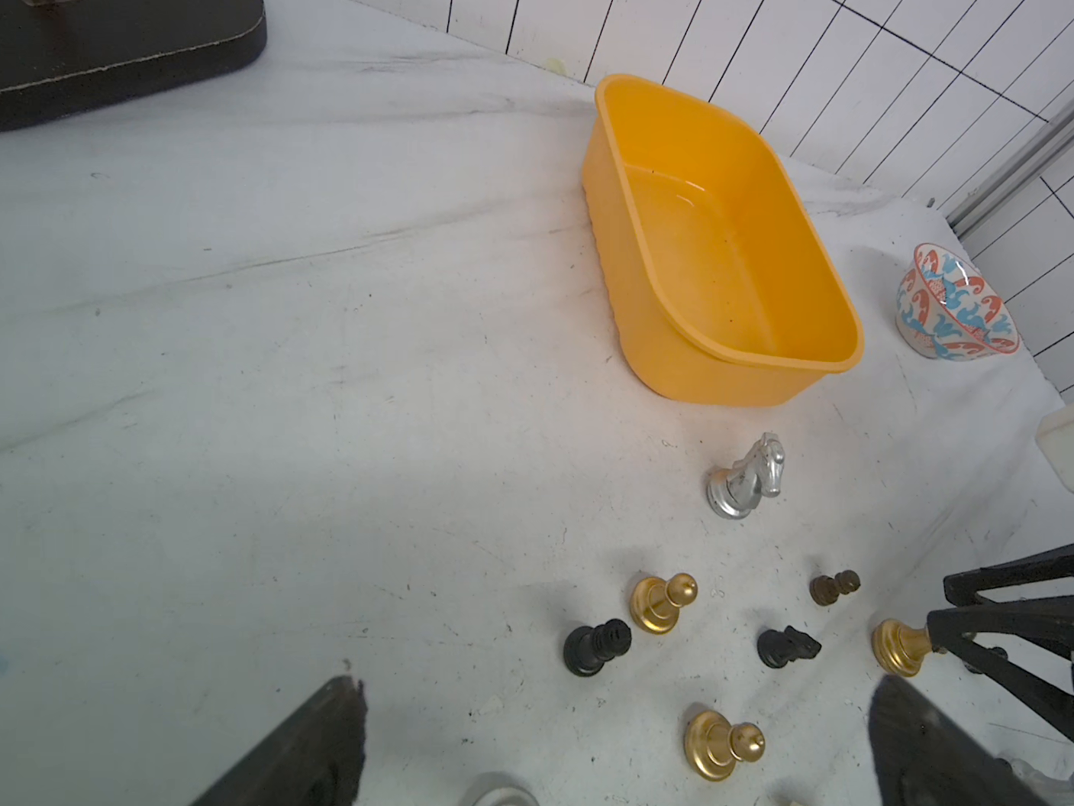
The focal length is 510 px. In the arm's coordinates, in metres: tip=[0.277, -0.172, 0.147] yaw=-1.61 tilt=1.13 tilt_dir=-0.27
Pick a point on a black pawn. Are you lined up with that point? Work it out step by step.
Black pawn: pixel (590, 645)
Where the gripper would land, going straight down: (452, 745)
Gap right in the image: about 0.045 m
Gap up in the image: about 0.033 m
Image right, in the arm's axes = (cos(yaw), sin(yaw)) = (cos(-1.61), sin(-1.61)) = (-0.039, -0.999)
Image up, in the arm's axes = (-sin(yaw), cos(yaw)) = (0.999, -0.039)
Move = gap right * image right + gap up * image up = 0.045 * (-0.039, -0.999) + 0.033 * (0.999, -0.039) = (0.031, -0.046) m
Target = tip + move = (0.277, -0.172) + (0.031, -0.046) = (0.308, -0.218) m
Length of the move = sqrt(0.031^2 + (-0.046)^2) = 0.055 m
Lined up (within 0.02 m)? 0.055 >= 0.02, so no
